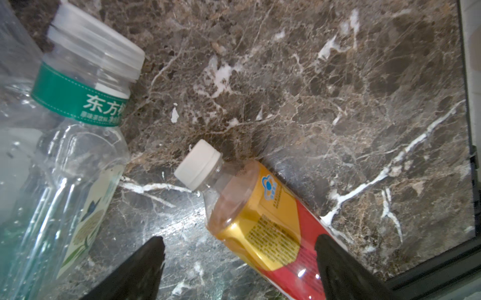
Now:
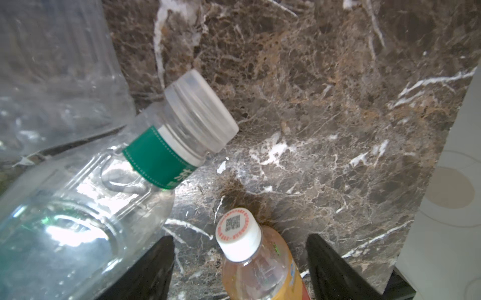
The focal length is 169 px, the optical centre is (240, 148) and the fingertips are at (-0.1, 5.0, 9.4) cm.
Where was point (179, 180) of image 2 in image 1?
[95, 111]
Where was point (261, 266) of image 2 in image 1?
[227, 184]
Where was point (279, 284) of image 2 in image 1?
[248, 192]
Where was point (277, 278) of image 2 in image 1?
[245, 188]
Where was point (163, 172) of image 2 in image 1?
[66, 101]
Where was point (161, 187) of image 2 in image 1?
[75, 117]
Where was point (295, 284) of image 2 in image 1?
[279, 200]
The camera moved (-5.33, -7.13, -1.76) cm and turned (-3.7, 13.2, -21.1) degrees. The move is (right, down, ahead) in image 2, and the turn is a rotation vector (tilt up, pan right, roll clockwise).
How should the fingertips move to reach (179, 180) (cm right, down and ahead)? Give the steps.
Match in image 1: (95, 111)
Lens distortion: small
With the camera's turn undone = (95, 111) rotated by (3.7, -13.2, 21.1) degrees = (39, 14)
Shift in y = 14 - 180 = -166 px
Pixels from centre = 14 - 148 = -134 px
Depth = (focal length × move down - pixels from centre × move ahead) / shift = (169 × (-7.13) - (-134) × (-1.76)) / (-166) = (-1204.97 - 235.84) / (-166) = -1440.81 / (-166) = 8.7 cm
Right of the camera = (x - centre x) × depth / focal length = (179 - 240) × 8.7 / 169 = -3.1 cm
Down from the camera = (y - centre y) × depth / focal length = (180 - 148) × 8.7 / 169 = 1.6 cm
Offset = (right, down, depth) - fingertips = (-3.1, 1.6, 8.7) - (-0.1, 5.0, 9.4) = (-3.0, -3.4, -0.7) cm
Would closing now pinch that exact spot? no
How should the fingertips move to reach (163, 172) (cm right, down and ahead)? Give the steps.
Match in image 1: (66, 101)
Lens distortion: small
With the camera's turn undone = (66, 101) rotated by (3.7, -13.2, 21.1) degrees = (-4, -21)
Shift in y = -21 - 172 = -193 px
Pixels from centre = -21 - 148 = -169 px
Depth = (focal length × move down - pixels from centre × move ahead) / shift = (169 × (-7.13) - (-169) × (-1.76)) / (-193) = (-1204.97 - 297.44) / (-193) = -1502.41 / (-193) = 7.8 cm
Right of the camera = (x - centre x) × depth / focal length = (163 - 240) × 7.8 / 169 = -3.6 cm
Down from the camera = (y - centre y) × depth / focal length = (172 - 148) × 7.8 / 169 = 1.1 cm
Offset = (right, down, depth) - fingertips = (-3.6, 1.1, 7.8) - (-0.1, 5.0, 9.4) = (-3.5, -3.9, -1.6) cm
Would closing now pinch that exact spot? no
